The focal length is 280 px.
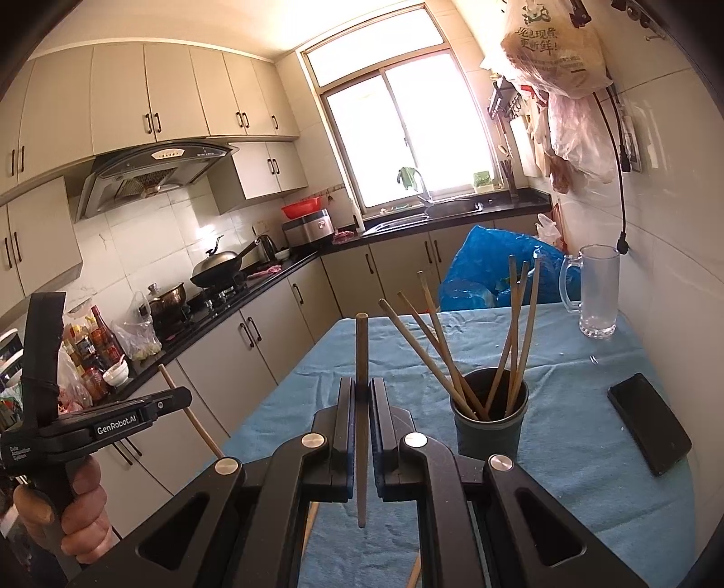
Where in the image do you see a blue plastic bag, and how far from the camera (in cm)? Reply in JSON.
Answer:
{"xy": [489, 267], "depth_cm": 77.8}

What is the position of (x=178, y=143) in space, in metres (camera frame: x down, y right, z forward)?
(-0.813, -0.851, 0.939)

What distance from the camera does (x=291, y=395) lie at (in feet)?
1.687

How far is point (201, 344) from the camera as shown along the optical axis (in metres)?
0.995

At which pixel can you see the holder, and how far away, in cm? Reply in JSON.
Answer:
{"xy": [492, 424], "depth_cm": 21.4}

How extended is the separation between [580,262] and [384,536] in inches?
19.52

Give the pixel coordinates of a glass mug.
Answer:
(597, 294)

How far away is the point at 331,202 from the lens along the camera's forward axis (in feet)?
7.009

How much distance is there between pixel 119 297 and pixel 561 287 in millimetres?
1745

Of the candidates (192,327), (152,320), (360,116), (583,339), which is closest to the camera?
(583,339)

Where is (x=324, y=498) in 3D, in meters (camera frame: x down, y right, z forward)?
(0.052, -0.009, 0.066)

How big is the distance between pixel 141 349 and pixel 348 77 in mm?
2318

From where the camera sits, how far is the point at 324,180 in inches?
81.38

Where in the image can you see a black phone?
(650, 423)

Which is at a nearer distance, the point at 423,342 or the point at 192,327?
the point at 423,342

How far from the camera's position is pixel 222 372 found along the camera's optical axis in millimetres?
1073

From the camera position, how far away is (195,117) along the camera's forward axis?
3.495 feet

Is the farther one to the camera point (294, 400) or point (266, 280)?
point (266, 280)

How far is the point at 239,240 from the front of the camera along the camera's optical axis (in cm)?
185.5

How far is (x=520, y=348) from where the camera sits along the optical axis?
425mm

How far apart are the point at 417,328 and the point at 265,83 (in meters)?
2.254
